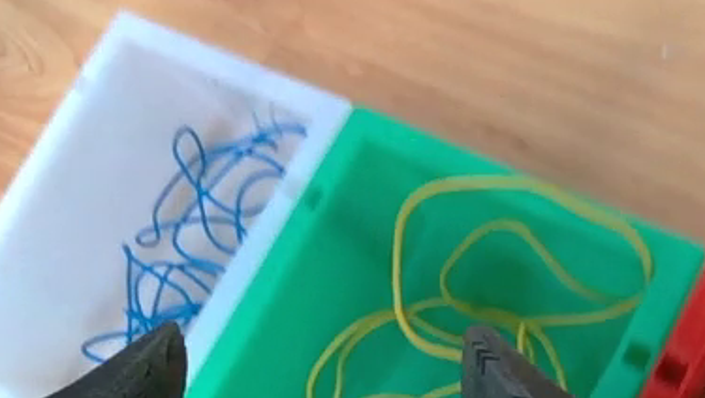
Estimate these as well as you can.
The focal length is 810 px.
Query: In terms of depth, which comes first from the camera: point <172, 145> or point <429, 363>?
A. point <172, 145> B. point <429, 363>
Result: B
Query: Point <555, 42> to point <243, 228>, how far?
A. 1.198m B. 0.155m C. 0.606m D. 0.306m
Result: B
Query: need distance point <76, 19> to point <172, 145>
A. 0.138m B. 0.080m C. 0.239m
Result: A
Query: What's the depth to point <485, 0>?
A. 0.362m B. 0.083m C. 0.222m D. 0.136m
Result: A
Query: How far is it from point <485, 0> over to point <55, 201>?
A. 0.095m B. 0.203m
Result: B
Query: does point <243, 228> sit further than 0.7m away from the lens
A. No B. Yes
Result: A
